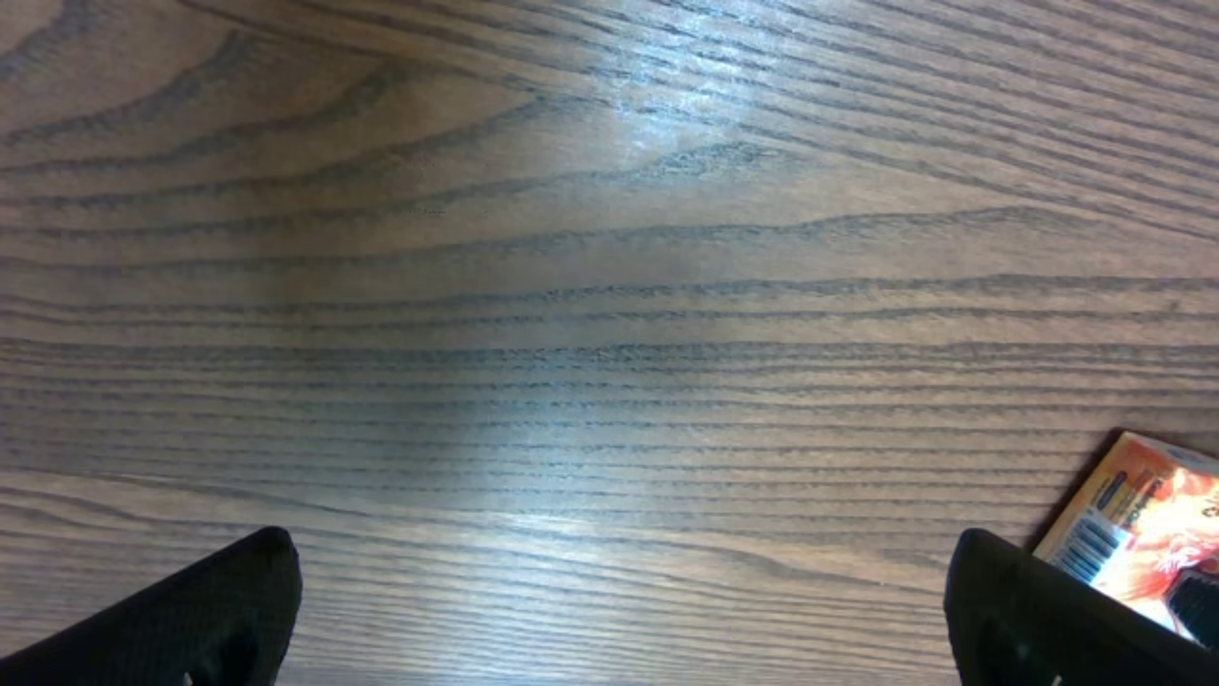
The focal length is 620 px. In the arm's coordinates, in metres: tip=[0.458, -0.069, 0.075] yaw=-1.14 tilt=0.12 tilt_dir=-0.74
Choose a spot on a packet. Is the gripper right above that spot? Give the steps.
Packet: at (1132, 534)
Where the gripper would land: (575, 352)
Error right in the image ~ 0.173 m
Error up in the image ~ -0.061 m
Image right, in the arm's axes = (cos(yaw), sin(yaw)) = (cos(-1.14), sin(-1.14)) = (0.418, -0.909)
Image up, in the arm's axes = (-sin(yaw), cos(yaw)) = (0.909, 0.418)
Move = error right * image right + error up * image up = 0.173 * (0.418, -0.909) + (-0.061) * (0.909, 0.418) = (0.017, -0.183) m
New position = tip + move = (0.458, -0.069) + (0.017, -0.183) = (0.475, -0.252) m
Distance to move = sqrt(0.017**2 + (-0.183)**2) = 0.184 m
Lined up (within 0.02 m)? 0.184 >= 0.02, so no
